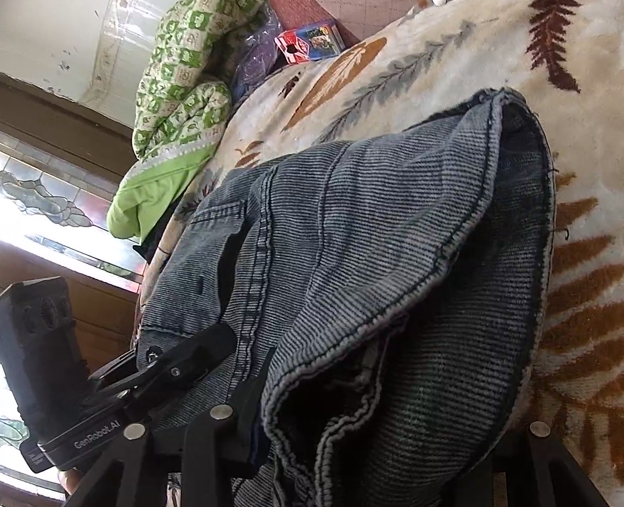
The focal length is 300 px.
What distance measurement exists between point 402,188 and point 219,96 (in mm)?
517

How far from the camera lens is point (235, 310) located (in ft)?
0.466

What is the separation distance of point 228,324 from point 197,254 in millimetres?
53

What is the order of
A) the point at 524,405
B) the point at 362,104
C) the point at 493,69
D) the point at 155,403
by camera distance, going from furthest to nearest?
the point at 362,104 > the point at 493,69 > the point at 155,403 > the point at 524,405

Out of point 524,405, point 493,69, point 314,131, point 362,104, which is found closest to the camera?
point 524,405

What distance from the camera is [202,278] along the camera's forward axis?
0.164 m

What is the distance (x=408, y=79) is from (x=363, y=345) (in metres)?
0.230

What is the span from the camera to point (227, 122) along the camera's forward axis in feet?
1.677

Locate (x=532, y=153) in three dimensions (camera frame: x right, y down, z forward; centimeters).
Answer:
(6.7, -3.3, 7.1)

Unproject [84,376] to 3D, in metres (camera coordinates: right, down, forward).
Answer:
(-0.168, 0.084, 0.158)

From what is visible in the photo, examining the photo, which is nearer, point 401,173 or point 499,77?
point 401,173

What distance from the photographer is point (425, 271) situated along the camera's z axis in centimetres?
6.1

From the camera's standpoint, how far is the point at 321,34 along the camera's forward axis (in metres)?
0.355

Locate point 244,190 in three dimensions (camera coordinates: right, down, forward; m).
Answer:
(-0.041, -0.038, 0.175)

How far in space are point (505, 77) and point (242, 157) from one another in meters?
0.349

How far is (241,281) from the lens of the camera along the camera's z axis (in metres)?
0.145

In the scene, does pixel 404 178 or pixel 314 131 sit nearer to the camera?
pixel 404 178

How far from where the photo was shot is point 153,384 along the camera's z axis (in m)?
0.125

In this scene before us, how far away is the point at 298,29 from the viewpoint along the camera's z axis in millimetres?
372

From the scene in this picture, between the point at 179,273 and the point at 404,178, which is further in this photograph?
the point at 179,273

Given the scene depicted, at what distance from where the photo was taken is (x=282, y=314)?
0.126m

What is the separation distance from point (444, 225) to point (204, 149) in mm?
528

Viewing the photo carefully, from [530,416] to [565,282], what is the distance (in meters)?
0.055
